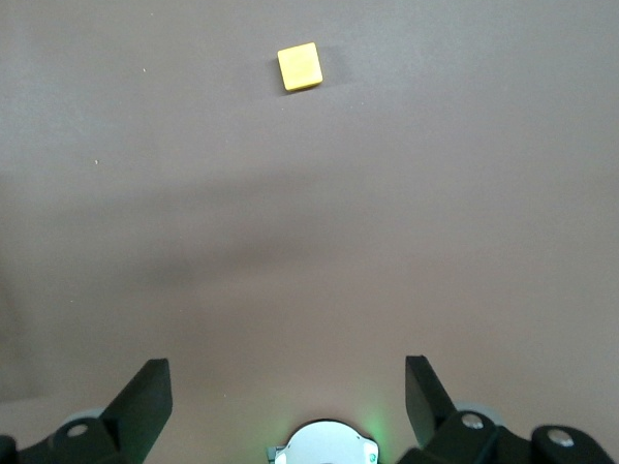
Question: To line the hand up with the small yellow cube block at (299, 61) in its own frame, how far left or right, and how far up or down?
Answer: left 0.6cm, up 21.9cm

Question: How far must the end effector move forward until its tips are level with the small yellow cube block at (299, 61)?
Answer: approx. 37.8cm

